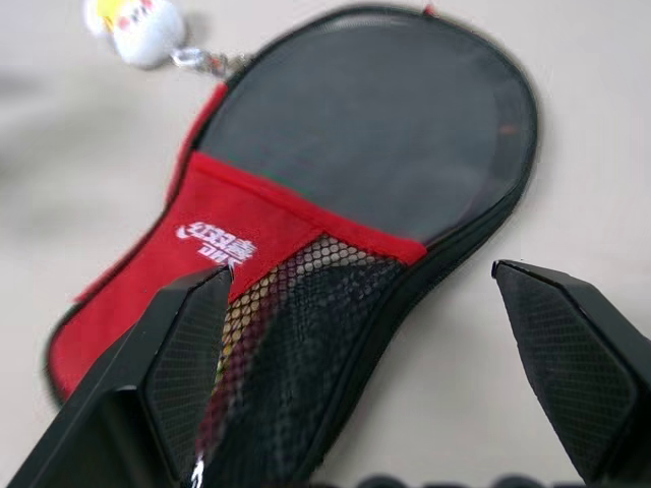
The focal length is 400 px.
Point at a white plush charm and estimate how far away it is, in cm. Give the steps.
Position in the image: (145, 29)
Endpoints: (94, 34), (185, 34)
Size in the image = 185 - 94 = 91 px
Real size ≈ 6.7 cm
Distance = focal length · real size / size in the image = 400 · 6.7 / 91 = 29.5 cm
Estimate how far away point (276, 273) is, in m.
0.174
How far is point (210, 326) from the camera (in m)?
0.086
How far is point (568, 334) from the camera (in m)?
0.073
